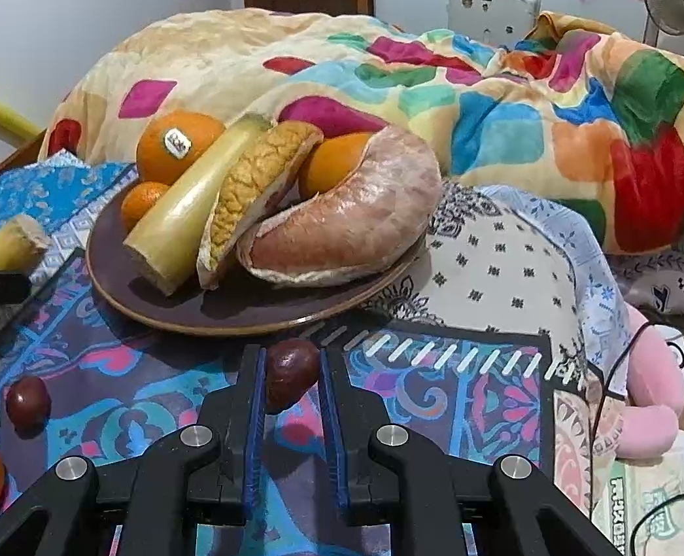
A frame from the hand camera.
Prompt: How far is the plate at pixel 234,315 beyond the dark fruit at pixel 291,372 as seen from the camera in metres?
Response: 0.054 metres

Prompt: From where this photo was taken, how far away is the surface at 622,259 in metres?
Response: 0.409 metres

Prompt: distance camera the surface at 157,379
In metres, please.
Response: 0.154 metres

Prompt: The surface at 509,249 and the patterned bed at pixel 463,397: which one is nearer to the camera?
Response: the patterned bed at pixel 463,397

